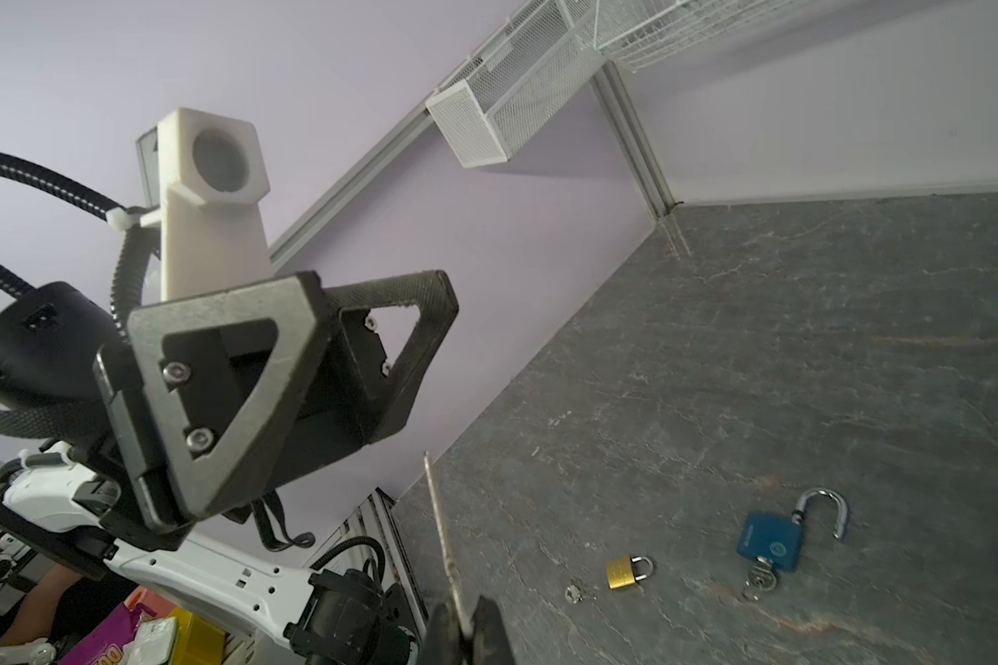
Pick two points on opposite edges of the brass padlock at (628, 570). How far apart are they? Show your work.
Physical span ≈ 4.3 cm
Edges: (607, 576), (653, 564)
Apparent span = √((653 − 607)² + (576 − 564)²) = 48 px
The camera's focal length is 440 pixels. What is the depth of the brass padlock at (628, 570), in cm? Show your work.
Depth = focal length × physical span / apparent span = 440 × 4.3 / 48 = 39.4 cm
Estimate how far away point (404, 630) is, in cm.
53.4
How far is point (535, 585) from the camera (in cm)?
47.4
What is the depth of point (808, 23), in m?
0.493
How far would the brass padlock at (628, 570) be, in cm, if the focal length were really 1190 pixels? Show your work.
Depth = focal length × physical span / apparent span = 1190 × 4.3 / 48 = 106.6 cm
